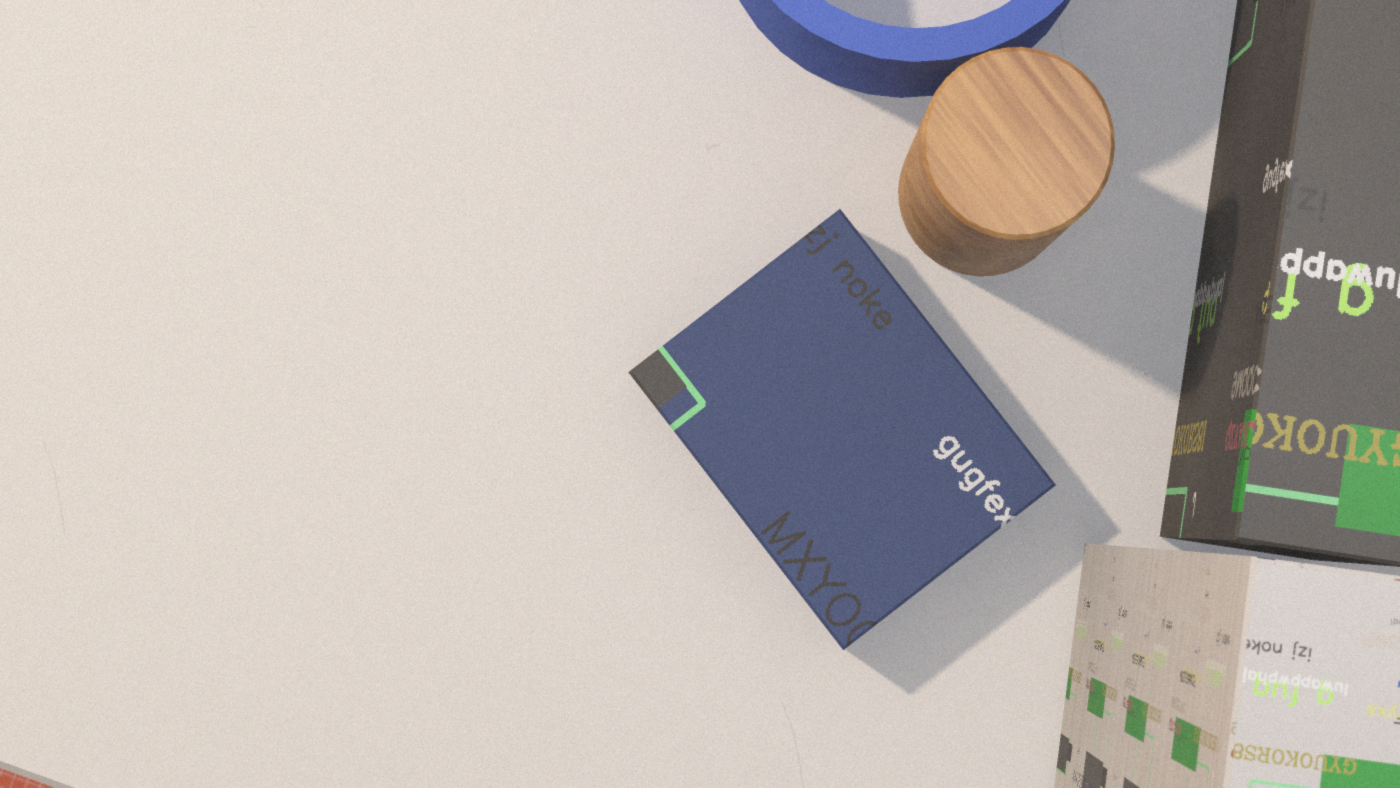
The distance from the camera to the cylinder at [1005, 161] is 20.5 inches.
The estimated depth of the box at [842, 429] from the camera is 22.8 inches.
The surface at [1079, 139] sits 20.5 inches from the camera.
The distance separating the box at [842, 429] and the cylinder at [1005, 161] is roughly 3.4 inches.
